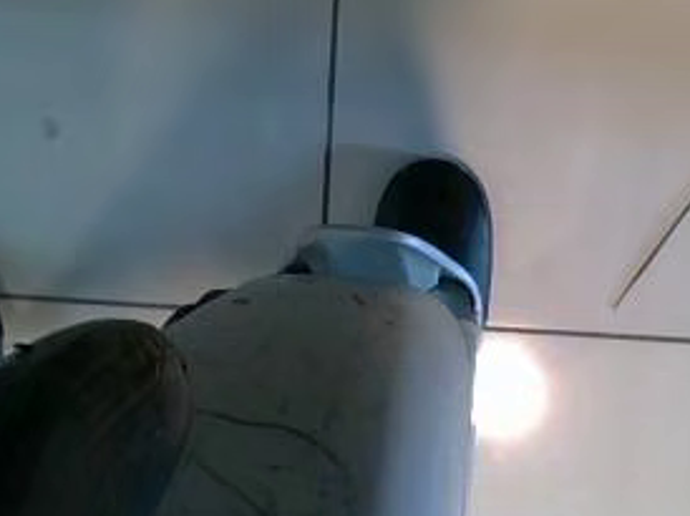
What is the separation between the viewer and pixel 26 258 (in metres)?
0.663

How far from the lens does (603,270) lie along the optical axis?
24.16 inches

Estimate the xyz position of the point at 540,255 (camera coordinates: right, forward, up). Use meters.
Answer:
(0.119, 0.618, 0.002)

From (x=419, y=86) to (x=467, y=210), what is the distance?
0.274 ft

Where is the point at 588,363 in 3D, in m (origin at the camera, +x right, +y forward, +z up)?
(0.149, 0.621, -0.065)

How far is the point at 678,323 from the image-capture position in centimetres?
61.0

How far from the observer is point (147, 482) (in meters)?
0.095

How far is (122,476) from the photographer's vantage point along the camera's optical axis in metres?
0.088

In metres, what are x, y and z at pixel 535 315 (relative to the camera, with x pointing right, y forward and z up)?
(0.117, 0.622, -0.035)

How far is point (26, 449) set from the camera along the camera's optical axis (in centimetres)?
7.5

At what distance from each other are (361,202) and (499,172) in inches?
3.41

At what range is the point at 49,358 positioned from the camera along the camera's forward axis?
9.1 cm

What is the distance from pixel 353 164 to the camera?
626 mm

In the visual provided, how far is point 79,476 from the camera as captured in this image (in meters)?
0.080
